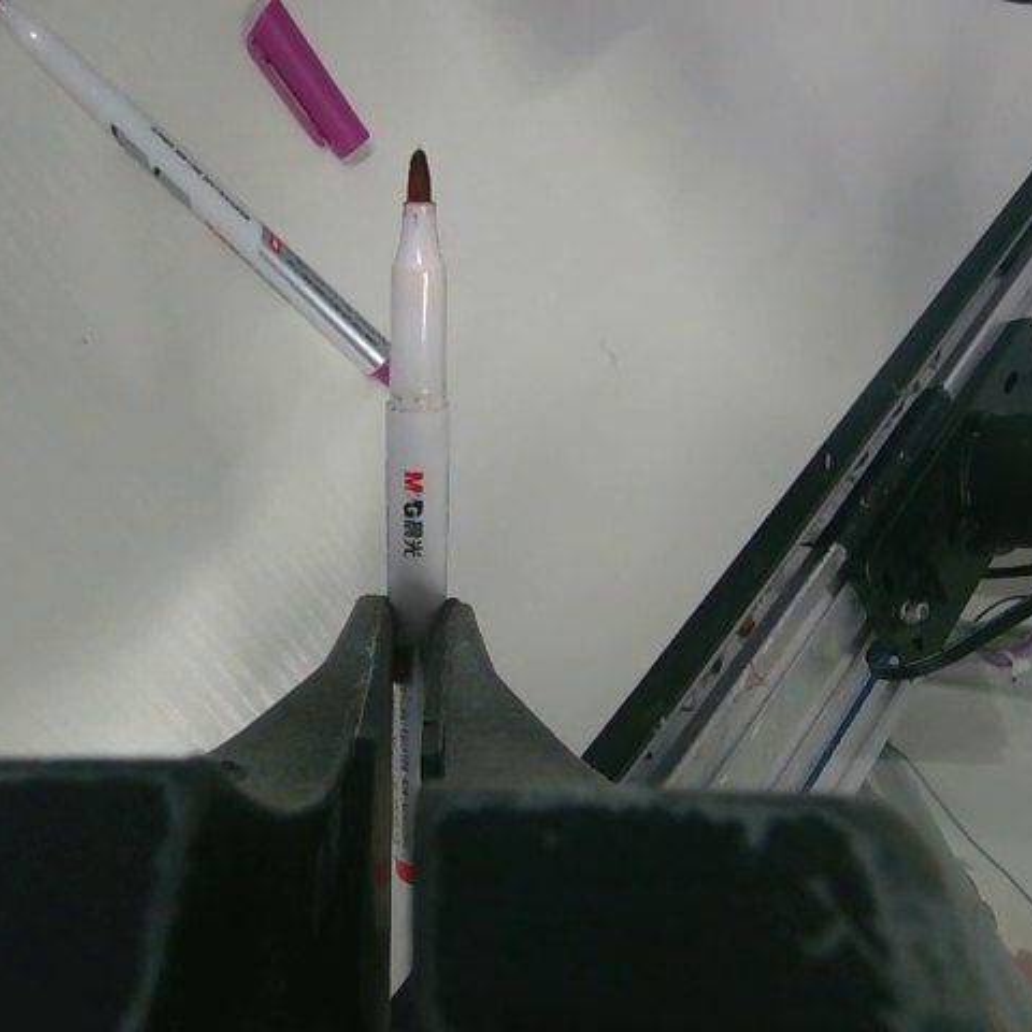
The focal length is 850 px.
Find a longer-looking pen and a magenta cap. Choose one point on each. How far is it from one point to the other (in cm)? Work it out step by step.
Longer-looking pen: pixel (420, 413), depth ≈ 12.7 cm
Magenta cap: pixel (276, 41), depth ≈ 22.1 cm
Difference across the image ≈ 11.9 cm
Depth difference = 22.1 - 12.7 = 9.4 cm
Total distance = sqrt(difference across the image^2 + depth difference^2) = sqrt(11.9^2 + 9.4^2) = 15.2 cm
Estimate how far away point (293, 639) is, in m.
0.229
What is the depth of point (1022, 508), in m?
0.361
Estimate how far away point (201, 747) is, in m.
0.215
